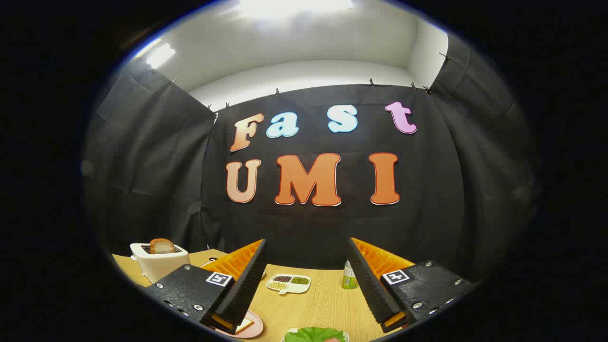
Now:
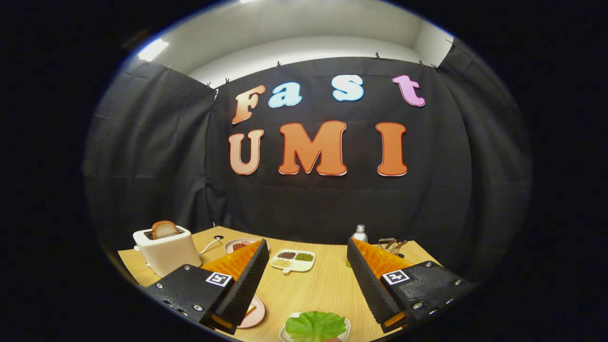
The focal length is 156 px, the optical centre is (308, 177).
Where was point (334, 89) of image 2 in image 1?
[330, 120]
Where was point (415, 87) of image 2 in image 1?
[407, 114]
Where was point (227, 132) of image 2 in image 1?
[224, 159]
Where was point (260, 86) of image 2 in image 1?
[259, 114]
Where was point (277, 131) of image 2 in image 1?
[274, 162]
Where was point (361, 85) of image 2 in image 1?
[355, 116]
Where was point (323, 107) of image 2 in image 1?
[319, 139]
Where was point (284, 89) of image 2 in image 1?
[281, 119]
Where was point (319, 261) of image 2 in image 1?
[315, 284]
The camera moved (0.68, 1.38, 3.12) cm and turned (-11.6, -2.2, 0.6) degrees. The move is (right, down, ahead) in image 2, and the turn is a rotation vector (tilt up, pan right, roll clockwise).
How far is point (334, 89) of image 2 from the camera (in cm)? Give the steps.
In image 1: (330, 120)
Lens distortion: too large to triangulate
Depth ≈ 79.0 cm
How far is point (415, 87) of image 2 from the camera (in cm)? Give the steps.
In image 1: (407, 114)
Lens distortion: too large to triangulate
Depth ≈ 65.2 cm
